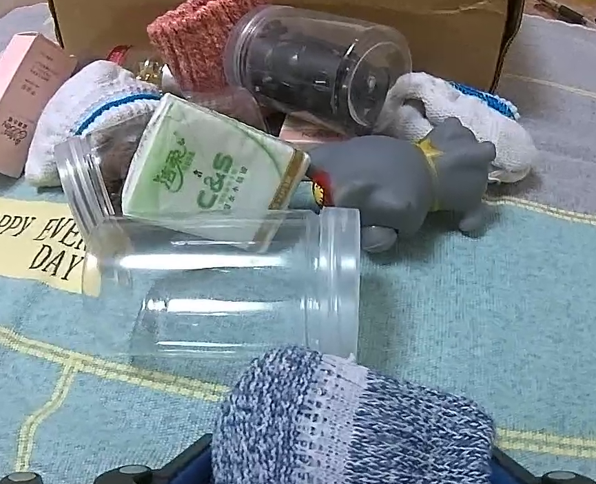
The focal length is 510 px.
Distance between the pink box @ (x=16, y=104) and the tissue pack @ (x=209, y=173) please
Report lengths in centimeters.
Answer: Approx. 15.6 centimeters.
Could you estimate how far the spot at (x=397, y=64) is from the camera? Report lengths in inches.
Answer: Approx. 8.6 inches.
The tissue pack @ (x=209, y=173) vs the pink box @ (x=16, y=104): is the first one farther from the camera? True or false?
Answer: False.
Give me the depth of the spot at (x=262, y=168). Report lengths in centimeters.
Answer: Approx. 19.9 centimeters.
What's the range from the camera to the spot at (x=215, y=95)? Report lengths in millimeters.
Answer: Approx. 250 millimeters.
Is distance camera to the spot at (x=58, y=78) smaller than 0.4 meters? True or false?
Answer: True.
